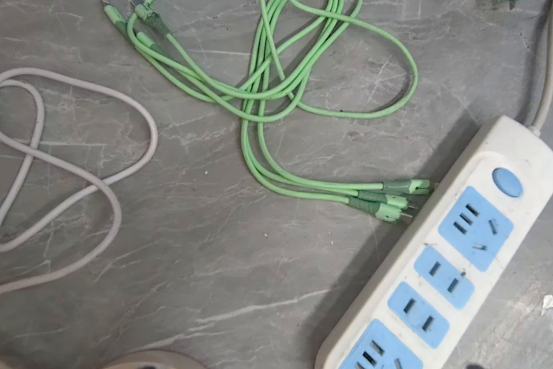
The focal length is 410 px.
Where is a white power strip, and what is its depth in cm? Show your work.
Position in the image: (385, 350)
Endpoints: (389, 254), (476, 312)
Span in the image = √((476 - 389)² + (312 - 254)²) = 105 px
Physical span ≈ 5.5 cm
Distance = focal length · physical span / span in the image = 410 · 5.5 / 105 = 21.5 cm
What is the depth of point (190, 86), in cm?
27.0
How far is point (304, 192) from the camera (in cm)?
25.5
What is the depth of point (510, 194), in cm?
24.0
